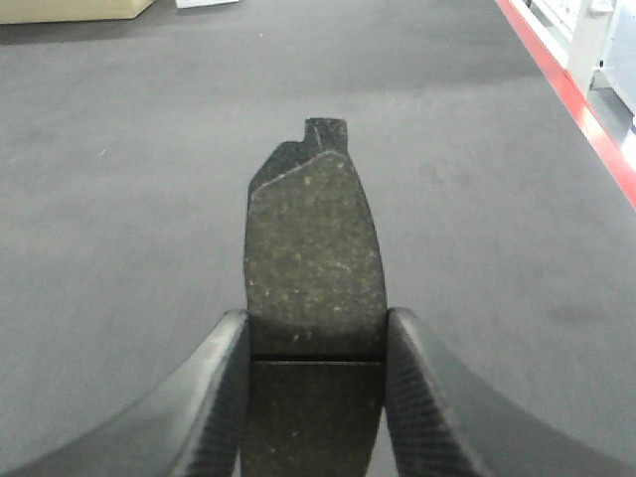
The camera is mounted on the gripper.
estimated depth of the surface at [332, 321] ... 12.1 cm
more remote of the surface at [328, 175] and the surface at [287, 129] ... the surface at [287, 129]
the surface at [106, 127] vs the surface at [400, 190] nearer camera ... the surface at [400, 190]
the surface at [311, 224] distance from the surface at [332, 321] ... 2.5 cm
distance from camera to the surface at [299, 336] ... 12.1 cm
